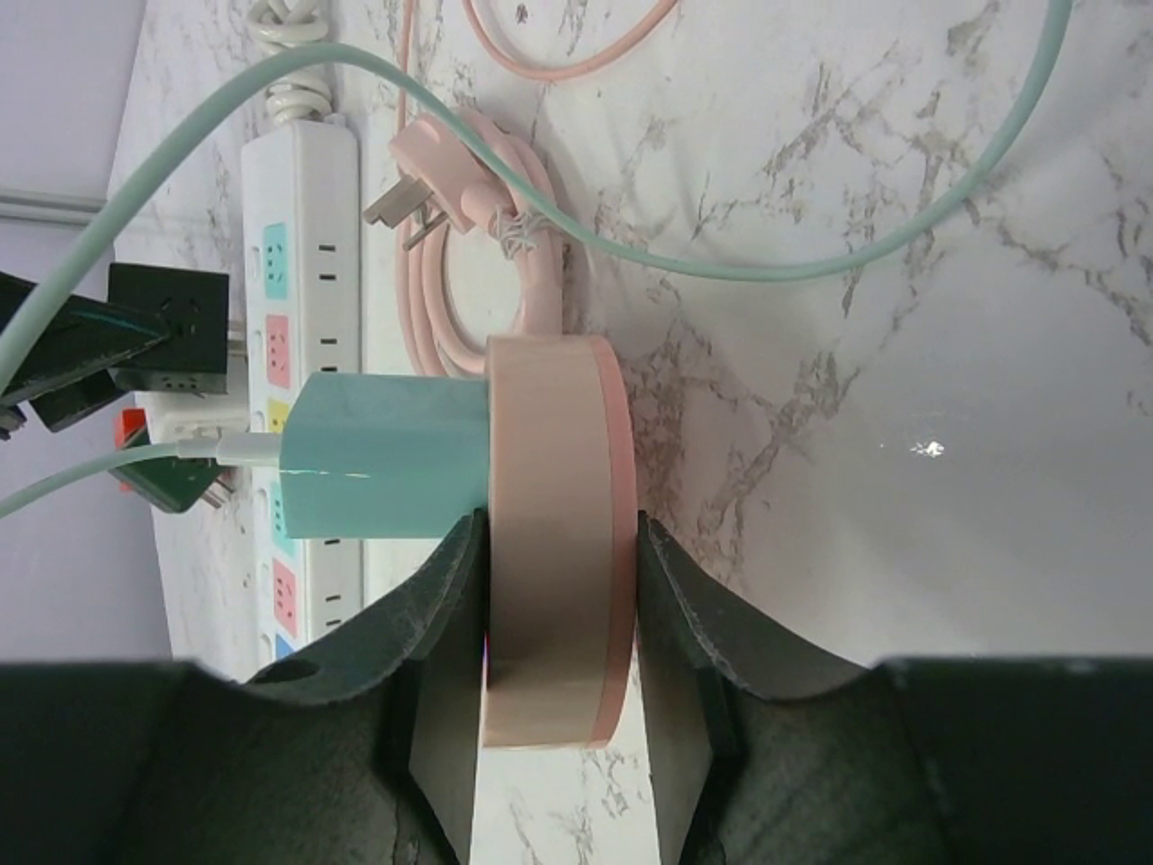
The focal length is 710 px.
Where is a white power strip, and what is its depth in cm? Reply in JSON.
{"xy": [301, 184], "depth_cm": 30.7}
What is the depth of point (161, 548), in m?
0.762
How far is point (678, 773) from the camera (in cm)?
9.2
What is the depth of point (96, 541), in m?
0.792
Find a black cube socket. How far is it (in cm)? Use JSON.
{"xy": [190, 298], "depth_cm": 39.5}
